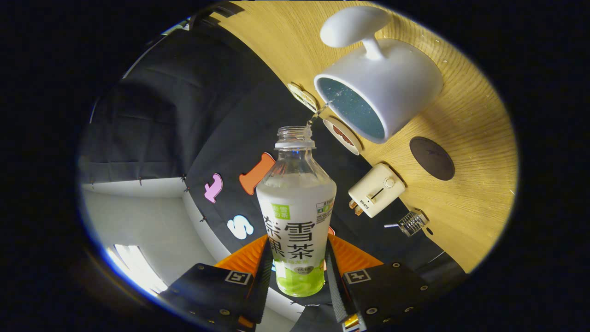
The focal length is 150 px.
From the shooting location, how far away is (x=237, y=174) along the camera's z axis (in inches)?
36.16

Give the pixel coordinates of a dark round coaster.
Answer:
(432, 158)

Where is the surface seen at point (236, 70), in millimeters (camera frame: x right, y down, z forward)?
(-406, -759, 702)

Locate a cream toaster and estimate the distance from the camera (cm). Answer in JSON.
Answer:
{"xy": [377, 190], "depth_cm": 36.1}

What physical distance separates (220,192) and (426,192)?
1.157 meters

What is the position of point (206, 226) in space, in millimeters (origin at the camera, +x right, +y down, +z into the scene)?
(-1422, 958, 1876)

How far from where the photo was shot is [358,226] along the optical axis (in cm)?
63.8

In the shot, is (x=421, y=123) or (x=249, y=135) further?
(x=249, y=135)

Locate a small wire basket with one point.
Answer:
[411, 222]

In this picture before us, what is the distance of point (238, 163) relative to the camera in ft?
2.999

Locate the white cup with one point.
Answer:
[382, 87]

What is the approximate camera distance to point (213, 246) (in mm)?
1794

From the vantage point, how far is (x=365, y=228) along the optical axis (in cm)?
62.5

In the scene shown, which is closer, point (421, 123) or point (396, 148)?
point (421, 123)

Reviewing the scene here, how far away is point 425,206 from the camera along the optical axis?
29.6cm

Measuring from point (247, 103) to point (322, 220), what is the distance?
3.430 feet

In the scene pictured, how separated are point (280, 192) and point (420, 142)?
0.684 feet

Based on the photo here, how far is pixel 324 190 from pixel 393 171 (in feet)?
1.172

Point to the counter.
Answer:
[470,138]

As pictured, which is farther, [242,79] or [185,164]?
[185,164]

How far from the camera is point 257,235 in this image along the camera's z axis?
0.864 metres

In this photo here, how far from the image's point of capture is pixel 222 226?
1.030 m
